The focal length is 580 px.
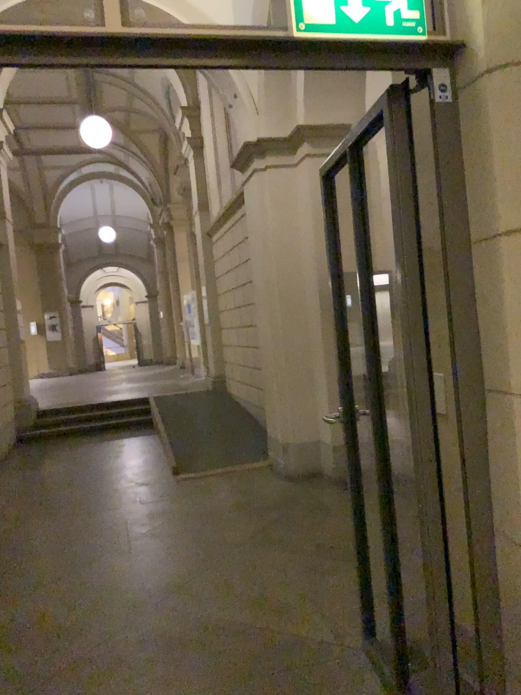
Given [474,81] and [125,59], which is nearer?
[125,59]

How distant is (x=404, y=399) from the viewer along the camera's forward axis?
1.85 metres

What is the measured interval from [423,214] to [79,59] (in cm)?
100

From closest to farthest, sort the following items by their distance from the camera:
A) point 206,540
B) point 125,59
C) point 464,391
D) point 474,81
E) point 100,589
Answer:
point 125,59 < point 474,81 < point 464,391 < point 100,589 < point 206,540

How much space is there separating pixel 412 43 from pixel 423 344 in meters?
0.81

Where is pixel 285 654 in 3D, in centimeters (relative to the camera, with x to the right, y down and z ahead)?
(11, 137, 252)

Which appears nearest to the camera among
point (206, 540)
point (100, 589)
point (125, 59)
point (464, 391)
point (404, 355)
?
point (125, 59)

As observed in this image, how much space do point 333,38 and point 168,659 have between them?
2508mm

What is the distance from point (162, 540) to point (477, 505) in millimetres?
2859

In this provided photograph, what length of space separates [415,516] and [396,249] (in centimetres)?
87

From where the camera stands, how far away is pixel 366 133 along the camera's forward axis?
6.24 ft

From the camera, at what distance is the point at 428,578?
5.79ft

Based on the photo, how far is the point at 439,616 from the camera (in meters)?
1.73

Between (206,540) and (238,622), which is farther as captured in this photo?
(206,540)

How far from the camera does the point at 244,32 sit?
1.38m

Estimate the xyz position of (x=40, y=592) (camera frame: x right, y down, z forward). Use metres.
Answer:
(-1.27, 1.46, 3.37)

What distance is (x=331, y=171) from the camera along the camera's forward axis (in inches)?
82.7

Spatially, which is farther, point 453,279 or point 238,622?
point 238,622

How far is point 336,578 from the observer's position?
10.5 ft

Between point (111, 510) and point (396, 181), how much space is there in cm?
394

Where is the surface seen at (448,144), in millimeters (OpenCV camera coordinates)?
(512, -532, 1574)

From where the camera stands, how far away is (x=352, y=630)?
2643 millimetres

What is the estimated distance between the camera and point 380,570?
2.22 m
